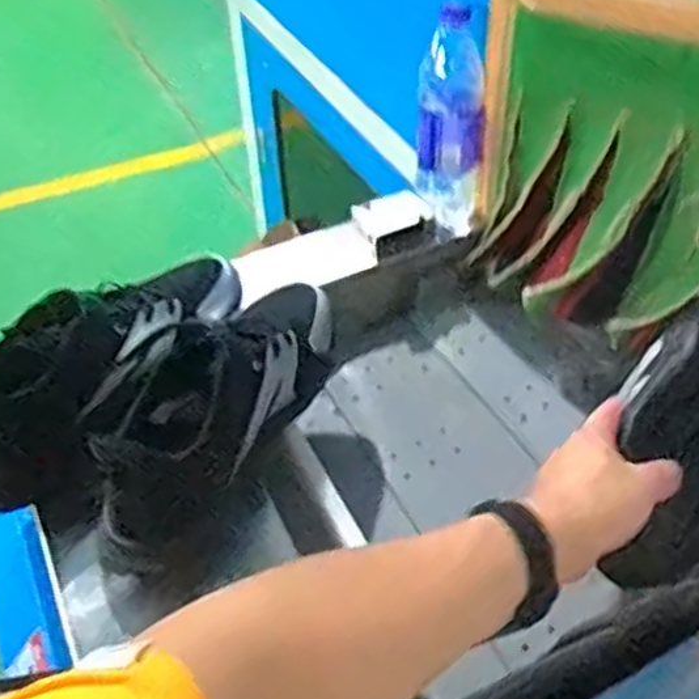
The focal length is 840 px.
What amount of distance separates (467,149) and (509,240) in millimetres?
103

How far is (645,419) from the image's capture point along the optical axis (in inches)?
24.48

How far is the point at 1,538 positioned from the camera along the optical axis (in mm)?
722

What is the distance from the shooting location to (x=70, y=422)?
64.4cm

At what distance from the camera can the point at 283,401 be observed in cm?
65.7

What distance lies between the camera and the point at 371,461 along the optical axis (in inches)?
29.75

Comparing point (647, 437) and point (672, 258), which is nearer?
point (647, 437)

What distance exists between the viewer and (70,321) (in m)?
0.654

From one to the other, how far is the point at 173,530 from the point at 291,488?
0.088m

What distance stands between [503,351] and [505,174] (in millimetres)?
178

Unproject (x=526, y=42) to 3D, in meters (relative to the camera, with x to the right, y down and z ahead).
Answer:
(0.160, -0.278, 0.737)

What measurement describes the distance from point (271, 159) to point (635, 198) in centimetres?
93.3

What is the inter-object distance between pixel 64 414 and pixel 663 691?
454mm

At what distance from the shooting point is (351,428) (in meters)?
0.789

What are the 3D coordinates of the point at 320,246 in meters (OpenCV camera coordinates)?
(-0.030, -0.107, 0.872)

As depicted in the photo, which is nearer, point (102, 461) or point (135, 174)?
point (102, 461)

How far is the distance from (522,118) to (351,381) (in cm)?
30.1

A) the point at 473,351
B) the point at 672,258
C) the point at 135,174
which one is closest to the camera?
the point at 672,258

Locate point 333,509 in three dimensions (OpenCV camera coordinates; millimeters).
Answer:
(-12, 120, 650)

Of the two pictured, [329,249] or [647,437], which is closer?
[647,437]

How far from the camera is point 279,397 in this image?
25.65 inches

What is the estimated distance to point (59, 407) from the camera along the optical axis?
641 mm

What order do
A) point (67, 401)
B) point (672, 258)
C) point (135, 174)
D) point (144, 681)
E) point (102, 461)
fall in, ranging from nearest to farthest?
point (144, 681) < point (102, 461) < point (67, 401) < point (672, 258) < point (135, 174)
